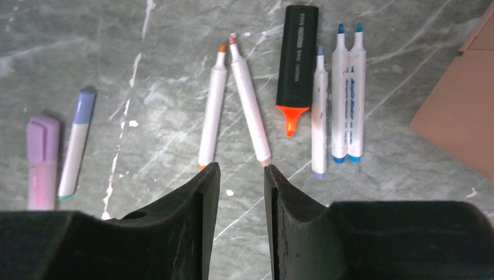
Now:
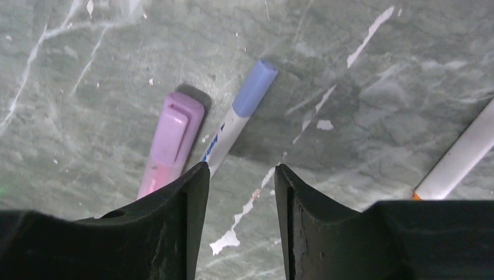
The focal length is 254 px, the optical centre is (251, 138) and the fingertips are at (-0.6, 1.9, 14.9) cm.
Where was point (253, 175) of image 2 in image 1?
[105, 165]
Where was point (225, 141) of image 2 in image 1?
[76, 142]
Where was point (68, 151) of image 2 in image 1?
out of view
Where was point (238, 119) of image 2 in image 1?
[76, 126]
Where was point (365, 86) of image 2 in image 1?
[145, 97]
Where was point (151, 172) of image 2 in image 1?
[32, 171]
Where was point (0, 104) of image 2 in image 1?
out of view
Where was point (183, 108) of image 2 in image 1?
[41, 123]
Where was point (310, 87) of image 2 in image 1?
[116, 101]
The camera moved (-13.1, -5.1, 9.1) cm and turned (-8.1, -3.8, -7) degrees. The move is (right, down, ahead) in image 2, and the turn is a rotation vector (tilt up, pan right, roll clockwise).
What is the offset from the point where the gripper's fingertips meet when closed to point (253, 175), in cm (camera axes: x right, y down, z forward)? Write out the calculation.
In image 1: (105, 165)
Lens distortion: small
Corrected for the turn = (105, 165) rotated by (8.1, 3.8, 7) degrees = (127, 112)
Parallax in x = 127 − 253 = -126 px
Pixels from centre = 127 − 251 = -124 px
Depth = (focal length × move right − pixels from centre × move ahead) / parallax = (254 × (-13.1) − (-124) × 9.1) / (-126) = (-3327.4 − (-1128.4)) / (-126) = -2199 / (-126) = 17.5 cm
Right of the camera = (x − centre x) × depth / focal length = (253 − 251) × 17.5 / 254 = 0.1 cm
Down from the camera = (y − centre y) × depth / focal length = (175 − 138) × 17.5 / 254 = 2.5 cm
From the fingertips = (right, down, depth) − fingertips = (0.1, 2.5, 17.5) − (-0.6, 1.9, 14.9) = (0.7, 0.6, 2.6) cm
Between the fingers? no
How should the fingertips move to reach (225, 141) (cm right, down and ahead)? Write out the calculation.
In image 1: (76, 142)
Lens distortion: small
Corrected for the turn = (76, 142) rotated by (8.1, 3.8, 7) degrees = (101, 87)
Parallax in x = 101 − 225 = -124 px
Pixels from centre = 101 − 251 = -150 px
Depth = (focal length × move right − pixels from centre × move ahead) / parallax = (254 × (-13.1) − (-150) × 9.1) / (-124) = (-3327.4 − (-1365)) / (-124) = -1962.4 / (-124) = 15.8 cm
Right of the camera = (x − centre x) × depth / focal length = (225 − 251) × 15.8 / 254 = -1.6 cm
Down from the camera = (y − centre y) × depth / focal length = (141 − 138) × 15.8 / 254 = 0.2 cm
From the fingertips = (right, down, depth) − fingertips = (-1.6, 0.2, 15.8) − (-0.6, 1.9, 14.9) = (-1.0, -1.7, 0.9) cm
Between the fingers? no
